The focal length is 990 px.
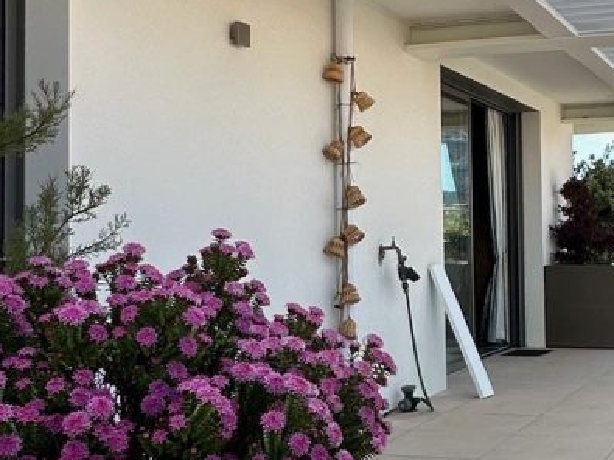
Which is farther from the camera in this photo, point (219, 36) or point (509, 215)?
point (509, 215)

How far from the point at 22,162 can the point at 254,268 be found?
128cm

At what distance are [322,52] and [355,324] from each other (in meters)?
1.53

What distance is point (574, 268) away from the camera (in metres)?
9.07

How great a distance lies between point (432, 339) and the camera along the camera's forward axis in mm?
6804

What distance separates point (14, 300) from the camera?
1778 millimetres

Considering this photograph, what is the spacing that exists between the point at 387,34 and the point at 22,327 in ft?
15.9

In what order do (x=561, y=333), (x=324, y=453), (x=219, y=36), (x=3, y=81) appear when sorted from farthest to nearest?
(x=561, y=333), (x=219, y=36), (x=3, y=81), (x=324, y=453)

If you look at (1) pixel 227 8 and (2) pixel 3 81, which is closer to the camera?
(2) pixel 3 81

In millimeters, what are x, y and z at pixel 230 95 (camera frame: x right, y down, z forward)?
(-329, -618, 4698)

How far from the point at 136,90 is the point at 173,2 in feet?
1.59

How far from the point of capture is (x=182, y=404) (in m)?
1.62

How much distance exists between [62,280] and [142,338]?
26 centimetres

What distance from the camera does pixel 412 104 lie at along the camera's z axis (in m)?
6.69

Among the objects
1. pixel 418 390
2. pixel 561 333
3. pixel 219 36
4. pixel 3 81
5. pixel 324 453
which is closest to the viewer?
pixel 324 453

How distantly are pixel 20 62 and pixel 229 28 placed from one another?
1.15 meters

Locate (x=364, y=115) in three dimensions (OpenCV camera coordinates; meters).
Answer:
(0.35, -0.68, 5.95)

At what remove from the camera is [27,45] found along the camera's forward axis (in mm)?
3808

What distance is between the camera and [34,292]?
1.86 m

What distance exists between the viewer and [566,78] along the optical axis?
8.48m

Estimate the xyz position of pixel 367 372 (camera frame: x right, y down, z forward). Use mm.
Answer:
(122, 276, 1952)

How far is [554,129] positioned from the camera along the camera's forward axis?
391 inches
